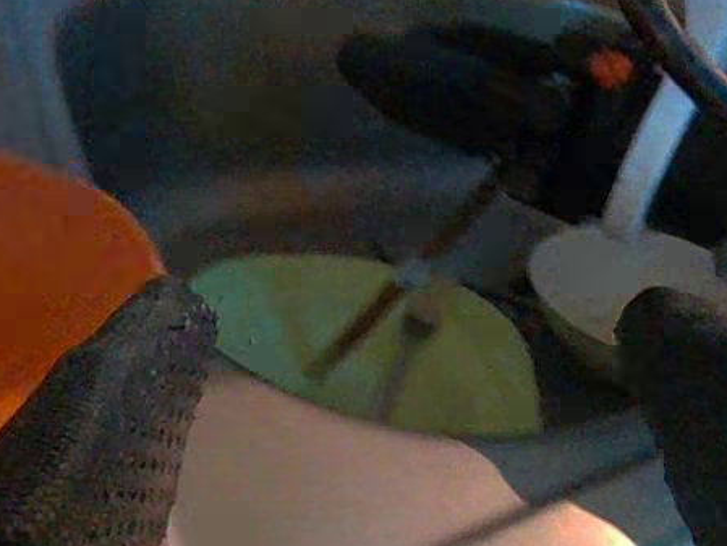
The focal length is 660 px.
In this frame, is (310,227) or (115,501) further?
(310,227)

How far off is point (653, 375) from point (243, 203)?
0.42m

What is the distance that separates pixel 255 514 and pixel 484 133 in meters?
0.12

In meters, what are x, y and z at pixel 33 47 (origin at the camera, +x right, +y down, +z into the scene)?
(-0.148, -0.101, 0.289)

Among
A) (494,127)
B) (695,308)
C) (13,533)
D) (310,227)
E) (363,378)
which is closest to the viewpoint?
(13,533)

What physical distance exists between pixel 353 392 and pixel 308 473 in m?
0.24

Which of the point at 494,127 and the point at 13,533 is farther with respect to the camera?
the point at 494,127

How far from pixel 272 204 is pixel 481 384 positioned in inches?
8.06

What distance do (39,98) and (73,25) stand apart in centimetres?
9.0

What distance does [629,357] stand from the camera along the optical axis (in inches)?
3.94

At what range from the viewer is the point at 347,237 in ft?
1.65

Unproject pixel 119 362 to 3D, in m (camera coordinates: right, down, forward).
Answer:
(-0.027, 0.010, 0.071)

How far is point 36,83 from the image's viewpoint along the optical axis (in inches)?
10.48

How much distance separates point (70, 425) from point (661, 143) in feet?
0.51

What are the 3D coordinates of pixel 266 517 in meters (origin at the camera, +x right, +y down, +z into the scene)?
(-0.021, 0.054, 0.143)

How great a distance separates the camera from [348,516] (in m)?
0.15

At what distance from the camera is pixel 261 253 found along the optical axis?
46.5cm

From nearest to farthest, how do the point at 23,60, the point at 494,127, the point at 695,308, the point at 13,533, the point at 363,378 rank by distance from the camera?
1. the point at 13,533
2. the point at 695,308
3. the point at 494,127
4. the point at 23,60
5. the point at 363,378

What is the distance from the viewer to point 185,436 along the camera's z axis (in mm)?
89

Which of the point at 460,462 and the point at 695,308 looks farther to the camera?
the point at 460,462

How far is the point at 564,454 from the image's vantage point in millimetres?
176

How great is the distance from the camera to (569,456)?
0.18 meters

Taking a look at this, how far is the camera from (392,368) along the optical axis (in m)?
0.41
